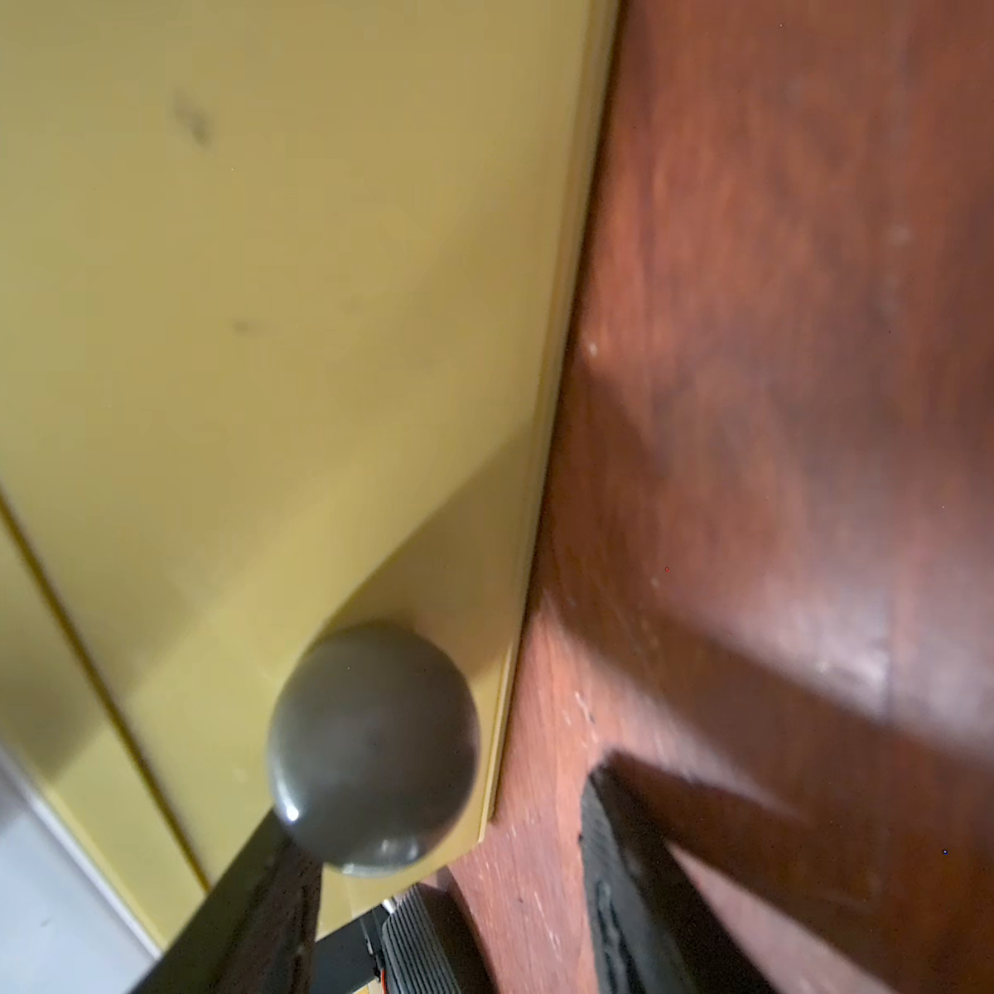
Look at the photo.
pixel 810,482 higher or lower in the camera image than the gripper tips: higher
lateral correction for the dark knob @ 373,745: left
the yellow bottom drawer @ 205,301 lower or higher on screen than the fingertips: higher
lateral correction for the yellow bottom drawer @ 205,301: left
